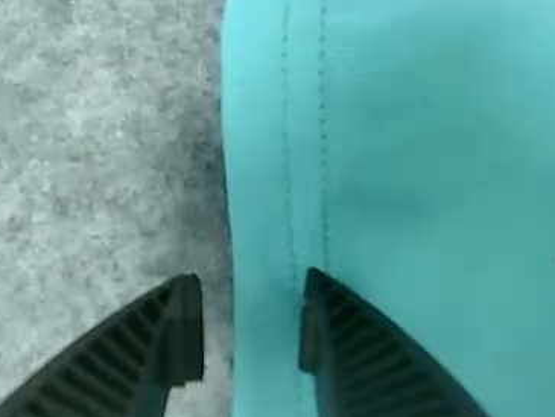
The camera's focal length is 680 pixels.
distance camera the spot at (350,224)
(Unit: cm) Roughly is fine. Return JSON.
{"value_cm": 13}
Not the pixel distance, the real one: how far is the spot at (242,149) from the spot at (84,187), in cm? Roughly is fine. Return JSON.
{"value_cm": 3}
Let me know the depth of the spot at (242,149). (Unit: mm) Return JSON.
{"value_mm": 127}
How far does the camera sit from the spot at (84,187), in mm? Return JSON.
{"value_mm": 132}
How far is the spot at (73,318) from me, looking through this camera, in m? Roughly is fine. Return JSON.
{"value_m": 0.13}
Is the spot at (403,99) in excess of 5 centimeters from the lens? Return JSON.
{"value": true}
